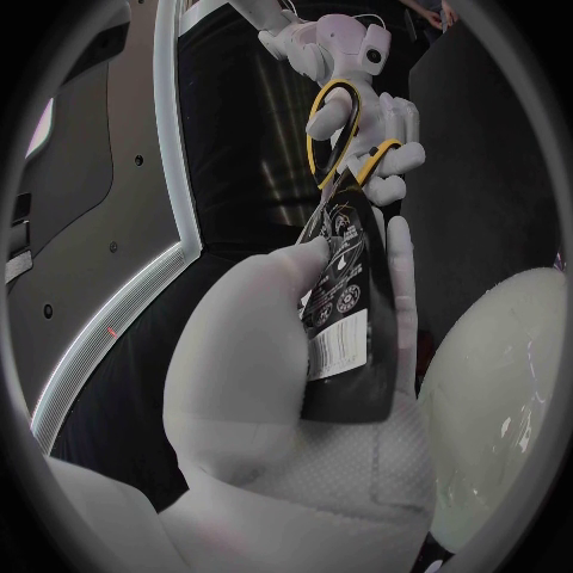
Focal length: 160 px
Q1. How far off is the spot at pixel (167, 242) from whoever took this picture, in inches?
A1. 44.7

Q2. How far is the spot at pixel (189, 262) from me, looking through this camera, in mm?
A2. 1388

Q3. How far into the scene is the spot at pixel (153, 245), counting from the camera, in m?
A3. 1.019

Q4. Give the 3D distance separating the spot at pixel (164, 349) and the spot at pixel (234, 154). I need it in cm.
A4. 110.6

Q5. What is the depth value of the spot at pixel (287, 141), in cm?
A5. 84.6

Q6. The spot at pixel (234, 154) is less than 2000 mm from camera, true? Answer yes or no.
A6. yes

